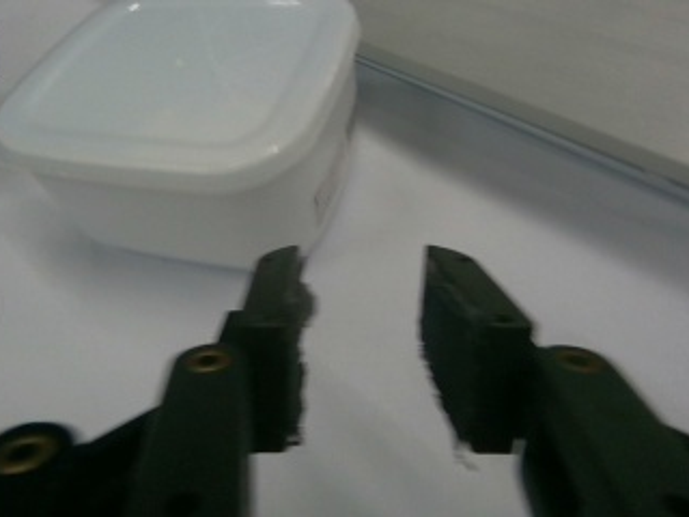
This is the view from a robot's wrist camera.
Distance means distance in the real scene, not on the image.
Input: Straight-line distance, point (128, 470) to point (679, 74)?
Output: That's roughly 25.9 cm.
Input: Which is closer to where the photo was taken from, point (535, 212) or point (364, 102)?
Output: Point (535, 212) is nearer the lens.
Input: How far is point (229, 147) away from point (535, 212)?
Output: 12.8 cm
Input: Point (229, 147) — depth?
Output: Around 14.5 cm.
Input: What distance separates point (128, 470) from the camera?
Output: Looks like 6.3 cm.
